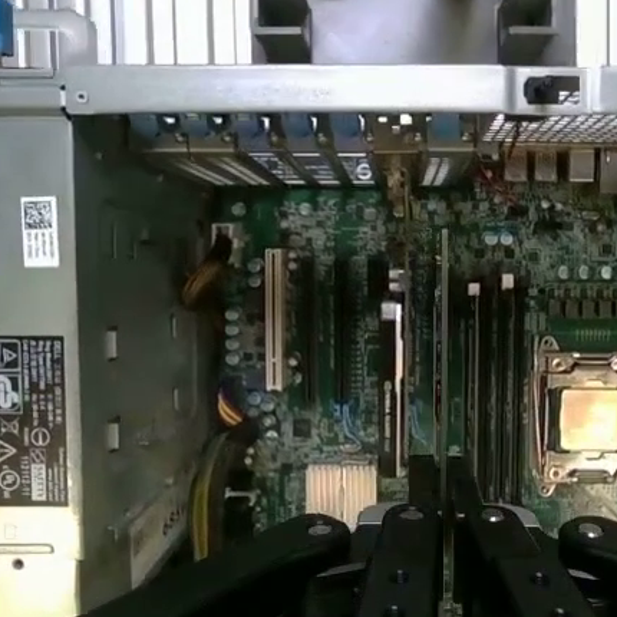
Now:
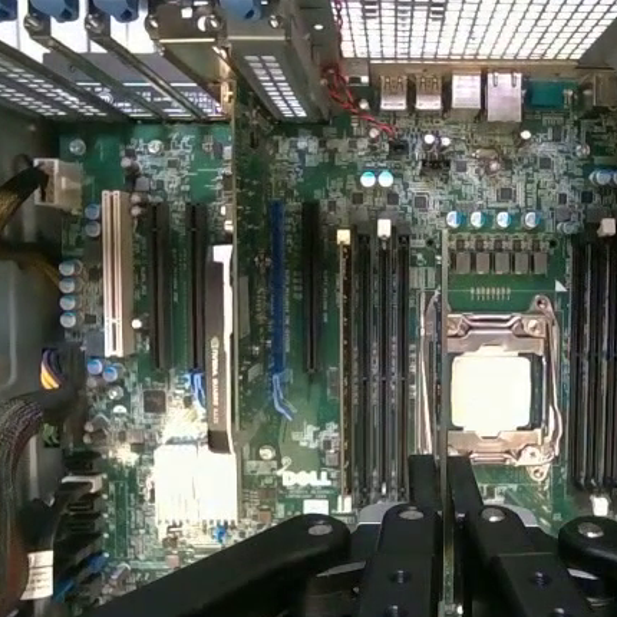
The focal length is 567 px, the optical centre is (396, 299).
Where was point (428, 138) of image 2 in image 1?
[544, 203]
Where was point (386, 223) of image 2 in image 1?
[510, 277]
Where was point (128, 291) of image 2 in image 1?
[283, 334]
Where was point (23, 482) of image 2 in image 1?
hidden
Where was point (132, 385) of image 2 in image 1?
[283, 413]
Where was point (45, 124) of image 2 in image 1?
[213, 191]
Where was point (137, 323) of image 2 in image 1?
[293, 361]
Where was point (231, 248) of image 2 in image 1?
[401, 307]
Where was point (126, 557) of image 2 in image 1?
hidden
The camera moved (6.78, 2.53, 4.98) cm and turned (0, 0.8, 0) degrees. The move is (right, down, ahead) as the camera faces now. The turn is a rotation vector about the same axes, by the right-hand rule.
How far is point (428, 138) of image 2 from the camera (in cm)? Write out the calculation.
Same point in image 1: (544, 203)
Lens distortion: small
With the camera's turn undone = (544, 203) rotated by (0, -0.8, 0) degrees = (536, 203)
Shift in x = 536 - 428 = 108 px
Pixels from centre = 536 - 396 = 140 px
Depth = (focal length * move right - pixels from centre * move ahead) / shift = (567 * 6.78 - 140 * 4.98) / 108 = (3844.26 - 697.2) / 108 = 3147.06 / 108 = 29.1 cm
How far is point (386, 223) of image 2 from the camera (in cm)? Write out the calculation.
Same point in image 1: (510, 277)
Lens distortion: small
With the camera's turn undone = (510, 277) rotated by (0, -0.8, 0) degrees = (502, 277)
Shift in x = 502 - 386 = 116 px
Pixels from centre = 502 - 396 = 106 px
Depth = (focal length * move right - pixels from centre * move ahead) / shift = (567 * 6.78 - 106 * 4.98) / 116 = (3844.26 - 527.88) / 116 = 3316.38 / 116 = 28.6 cm
